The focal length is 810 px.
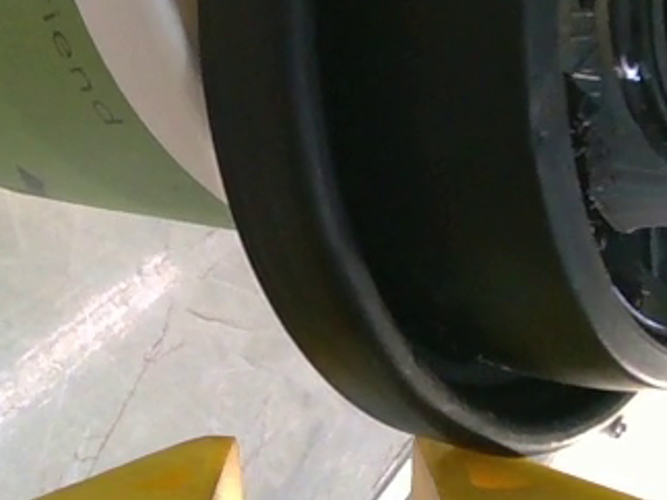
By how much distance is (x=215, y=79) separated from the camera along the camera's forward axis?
0.198ft

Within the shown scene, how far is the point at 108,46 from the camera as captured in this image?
0.07 m

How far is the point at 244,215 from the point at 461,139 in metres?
0.02

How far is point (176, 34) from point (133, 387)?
0.423 ft

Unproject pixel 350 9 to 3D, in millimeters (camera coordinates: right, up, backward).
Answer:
(1, 18, -60)

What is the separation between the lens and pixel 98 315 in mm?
174

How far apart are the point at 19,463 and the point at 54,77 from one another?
10.8 centimetres

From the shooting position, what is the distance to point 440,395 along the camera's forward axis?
0.07 metres

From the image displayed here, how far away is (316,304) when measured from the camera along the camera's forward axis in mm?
64

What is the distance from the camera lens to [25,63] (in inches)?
3.28

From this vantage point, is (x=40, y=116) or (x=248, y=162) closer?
(x=248, y=162)

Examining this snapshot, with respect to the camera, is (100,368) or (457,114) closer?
(457,114)

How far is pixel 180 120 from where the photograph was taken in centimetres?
7.2

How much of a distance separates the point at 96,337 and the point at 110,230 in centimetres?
2.3

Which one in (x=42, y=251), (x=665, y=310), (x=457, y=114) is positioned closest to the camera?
(x=457, y=114)

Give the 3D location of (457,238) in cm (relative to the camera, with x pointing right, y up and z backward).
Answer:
(0.9, 0.1, -6.1)

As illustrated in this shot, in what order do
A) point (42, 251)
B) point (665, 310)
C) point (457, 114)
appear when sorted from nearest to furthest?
point (457, 114) → point (665, 310) → point (42, 251)

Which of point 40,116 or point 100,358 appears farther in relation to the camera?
point 100,358

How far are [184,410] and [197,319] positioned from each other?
2.1 cm

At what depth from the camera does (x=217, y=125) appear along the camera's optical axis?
0.201ft

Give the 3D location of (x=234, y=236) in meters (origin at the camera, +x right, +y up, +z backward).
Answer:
(-0.024, 0.004, -0.199)

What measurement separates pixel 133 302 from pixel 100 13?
0.391 ft

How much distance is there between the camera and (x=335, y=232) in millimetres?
61
